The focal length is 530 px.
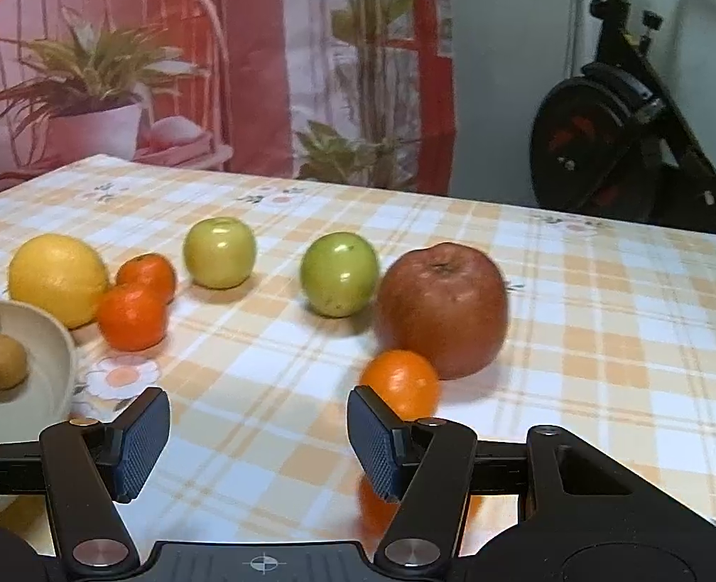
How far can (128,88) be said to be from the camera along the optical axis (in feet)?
2.250

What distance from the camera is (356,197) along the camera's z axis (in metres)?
0.492

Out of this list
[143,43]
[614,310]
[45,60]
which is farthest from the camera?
[143,43]

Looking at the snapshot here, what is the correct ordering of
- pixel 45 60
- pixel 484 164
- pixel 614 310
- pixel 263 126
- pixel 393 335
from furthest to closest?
pixel 484 164 > pixel 263 126 > pixel 45 60 > pixel 614 310 > pixel 393 335

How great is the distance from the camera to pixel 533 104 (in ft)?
4.929

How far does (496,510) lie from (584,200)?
130.8 centimetres

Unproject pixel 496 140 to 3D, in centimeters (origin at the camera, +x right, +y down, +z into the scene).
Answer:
(42.9, -44.3, 152.0)

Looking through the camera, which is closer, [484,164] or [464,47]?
[464,47]

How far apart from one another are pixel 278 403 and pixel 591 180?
1265 mm

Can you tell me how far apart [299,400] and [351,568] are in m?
0.185

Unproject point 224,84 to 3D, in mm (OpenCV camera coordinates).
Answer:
(-203, -329, 777)

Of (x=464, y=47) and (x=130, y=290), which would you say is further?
(x=464, y=47)

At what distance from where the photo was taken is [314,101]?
882 mm

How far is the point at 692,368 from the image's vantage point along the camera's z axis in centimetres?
25.2

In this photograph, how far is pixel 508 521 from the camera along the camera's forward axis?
0.168 m

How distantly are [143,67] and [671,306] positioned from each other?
0.728m

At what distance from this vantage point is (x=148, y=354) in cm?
26.5

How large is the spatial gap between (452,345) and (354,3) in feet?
2.664

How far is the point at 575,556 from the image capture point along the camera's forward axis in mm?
57

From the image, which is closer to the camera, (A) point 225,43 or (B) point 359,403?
(B) point 359,403

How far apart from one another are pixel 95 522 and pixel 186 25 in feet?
2.628

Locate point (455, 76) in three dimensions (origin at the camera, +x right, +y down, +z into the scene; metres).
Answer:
(0.300, -0.607, 1.424)

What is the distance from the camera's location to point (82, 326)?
0.284 m
